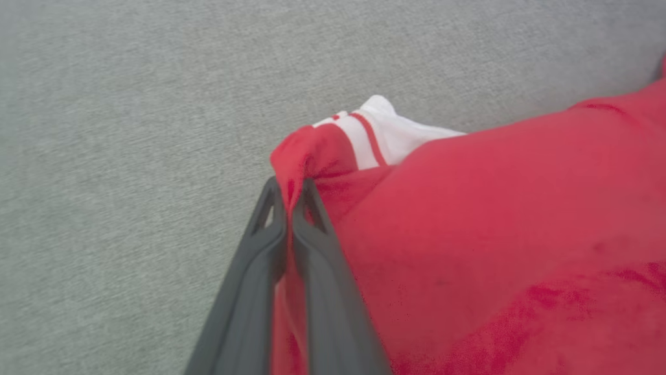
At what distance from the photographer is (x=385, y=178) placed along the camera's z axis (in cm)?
14.5

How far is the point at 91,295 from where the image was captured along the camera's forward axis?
0.15 m

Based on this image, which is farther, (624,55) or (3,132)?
(624,55)

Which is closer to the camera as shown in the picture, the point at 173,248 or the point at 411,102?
the point at 173,248

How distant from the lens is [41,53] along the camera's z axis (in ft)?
0.64

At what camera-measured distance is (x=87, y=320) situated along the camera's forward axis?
15.2 centimetres

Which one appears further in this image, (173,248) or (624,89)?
(624,89)

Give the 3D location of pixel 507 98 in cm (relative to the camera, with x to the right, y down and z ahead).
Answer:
(10.9, -5.6, 20.3)

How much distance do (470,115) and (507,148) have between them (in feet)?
0.15

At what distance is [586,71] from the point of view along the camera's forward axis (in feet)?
0.70

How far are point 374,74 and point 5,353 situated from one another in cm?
25.3

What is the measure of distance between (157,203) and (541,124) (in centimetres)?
20.9

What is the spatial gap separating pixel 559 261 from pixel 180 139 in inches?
8.14

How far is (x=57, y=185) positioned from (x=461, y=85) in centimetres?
25.1

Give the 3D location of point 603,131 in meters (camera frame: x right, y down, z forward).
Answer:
(0.144, -0.030, 0.174)

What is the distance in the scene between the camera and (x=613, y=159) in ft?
0.56

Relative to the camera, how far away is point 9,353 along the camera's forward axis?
0.476 feet

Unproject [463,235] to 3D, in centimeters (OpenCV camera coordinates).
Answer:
(5.8, 2.1, 14.9)

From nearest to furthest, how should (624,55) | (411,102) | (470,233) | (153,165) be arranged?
(470,233), (153,165), (411,102), (624,55)

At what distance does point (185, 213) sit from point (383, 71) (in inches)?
5.80

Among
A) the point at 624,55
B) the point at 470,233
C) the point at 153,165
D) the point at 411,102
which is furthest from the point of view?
the point at 624,55

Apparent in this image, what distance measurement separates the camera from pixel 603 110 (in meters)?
0.18

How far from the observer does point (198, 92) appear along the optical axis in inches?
7.48
